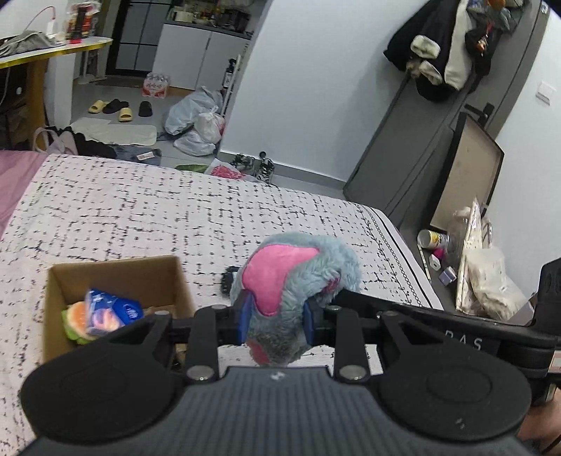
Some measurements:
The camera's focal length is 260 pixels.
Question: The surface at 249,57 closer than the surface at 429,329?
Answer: nope

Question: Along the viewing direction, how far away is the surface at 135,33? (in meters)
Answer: approx. 1.931 meters

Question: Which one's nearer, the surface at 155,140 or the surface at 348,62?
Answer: the surface at 348,62

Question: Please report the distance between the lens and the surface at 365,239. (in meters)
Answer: approx. 0.610 meters

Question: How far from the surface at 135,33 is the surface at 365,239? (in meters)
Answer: approx. 3.166 meters

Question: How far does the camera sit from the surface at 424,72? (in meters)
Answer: approx. 0.908 meters

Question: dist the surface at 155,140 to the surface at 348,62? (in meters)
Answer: approx. 1.251 meters

